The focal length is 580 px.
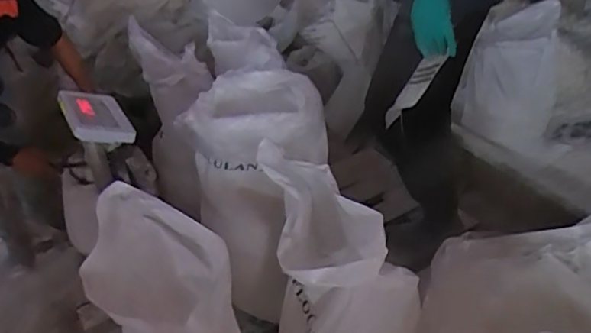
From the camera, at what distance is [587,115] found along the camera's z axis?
7.374 ft

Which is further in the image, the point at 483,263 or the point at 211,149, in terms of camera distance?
the point at 211,149

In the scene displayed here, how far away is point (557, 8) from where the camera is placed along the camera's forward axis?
1764 millimetres

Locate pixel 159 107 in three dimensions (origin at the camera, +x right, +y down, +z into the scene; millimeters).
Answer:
(-483, -210, 2064)

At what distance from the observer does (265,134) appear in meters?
1.20

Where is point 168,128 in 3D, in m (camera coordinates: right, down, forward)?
(-0.442, -0.131, 2.025)

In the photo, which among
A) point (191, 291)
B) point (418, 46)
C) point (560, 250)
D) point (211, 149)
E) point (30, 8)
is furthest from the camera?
point (30, 8)

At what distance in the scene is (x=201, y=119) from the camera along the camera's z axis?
1321mm

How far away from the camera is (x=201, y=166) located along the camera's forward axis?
1.41m

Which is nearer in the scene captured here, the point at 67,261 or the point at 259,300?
the point at 259,300

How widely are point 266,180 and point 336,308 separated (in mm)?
359

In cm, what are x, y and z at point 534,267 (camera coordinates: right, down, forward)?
(46.0, 19.4, 111.9)

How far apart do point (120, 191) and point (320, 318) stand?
0.43m

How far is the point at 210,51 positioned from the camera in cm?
213.4

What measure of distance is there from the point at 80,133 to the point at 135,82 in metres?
1.69

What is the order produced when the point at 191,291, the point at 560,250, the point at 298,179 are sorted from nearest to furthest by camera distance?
the point at 191,291 < the point at 298,179 < the point at 560,250

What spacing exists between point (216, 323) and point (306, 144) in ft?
1.74

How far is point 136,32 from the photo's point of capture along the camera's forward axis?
2.00 m

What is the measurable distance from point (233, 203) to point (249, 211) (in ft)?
0.19

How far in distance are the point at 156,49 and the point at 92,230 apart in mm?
660

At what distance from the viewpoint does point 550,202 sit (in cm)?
192.9

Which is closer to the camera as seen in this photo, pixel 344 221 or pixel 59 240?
pixel 344 221

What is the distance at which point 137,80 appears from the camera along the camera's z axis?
2.72m
